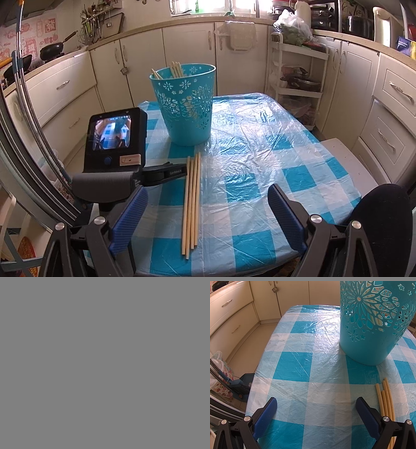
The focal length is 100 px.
Looking through the camera, the point at (263, 419) is about 73 mm away.
Looking through the camera, the point at (277, 296) is about 815 mm away.
Looking through the camera, the dustpan at (243, 383) is about 365 mm away.
Looking through the camera, the point at (319, 369) is about 142 mm away.
Looking through the camera, the point at (273, 340) is about 189 mm away.
Looking through the camera, the point at (381, 319) is about 76 mm away.
The straight-line distance between the dustpan at (243, 383) and the point at (381, 319) is 514 mm.
